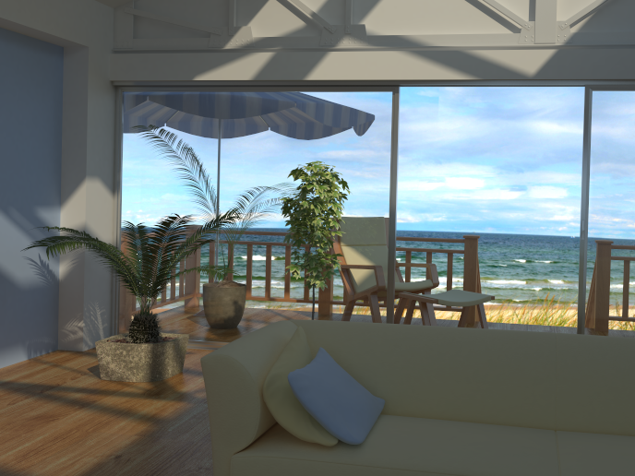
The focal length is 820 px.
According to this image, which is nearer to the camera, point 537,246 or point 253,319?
point 253,319

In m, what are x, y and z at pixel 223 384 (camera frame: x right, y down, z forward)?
(-0.32, 0.50, 2.83)

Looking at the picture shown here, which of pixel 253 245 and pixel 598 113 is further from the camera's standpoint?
pixel 253 245

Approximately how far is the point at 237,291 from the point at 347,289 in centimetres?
84

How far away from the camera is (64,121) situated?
5.99 metres

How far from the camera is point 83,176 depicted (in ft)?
19.6

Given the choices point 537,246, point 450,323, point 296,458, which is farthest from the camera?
point 537,246

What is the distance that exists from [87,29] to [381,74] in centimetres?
213

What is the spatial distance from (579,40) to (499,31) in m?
0.54

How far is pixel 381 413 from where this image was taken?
331 centimetres

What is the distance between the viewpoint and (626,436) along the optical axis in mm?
2989

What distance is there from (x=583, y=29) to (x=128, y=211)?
3595mm

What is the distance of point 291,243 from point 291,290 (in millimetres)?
702

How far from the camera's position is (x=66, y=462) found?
3.66m

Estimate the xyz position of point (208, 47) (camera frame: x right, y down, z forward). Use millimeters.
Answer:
(-809, -1412, 6055)

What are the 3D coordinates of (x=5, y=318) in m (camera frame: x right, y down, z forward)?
(-2.04, 0.53, 5.49)

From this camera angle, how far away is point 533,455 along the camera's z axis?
273 cm

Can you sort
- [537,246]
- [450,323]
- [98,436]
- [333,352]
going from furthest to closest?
1. [537,246]
2. [450,323]
3. [98,436]
4. [333,352]

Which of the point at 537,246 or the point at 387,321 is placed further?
the point at 537,246

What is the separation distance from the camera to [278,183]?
6046mm

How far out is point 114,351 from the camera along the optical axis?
513cm

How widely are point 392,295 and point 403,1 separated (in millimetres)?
2093

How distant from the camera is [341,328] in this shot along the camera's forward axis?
3.49 metres
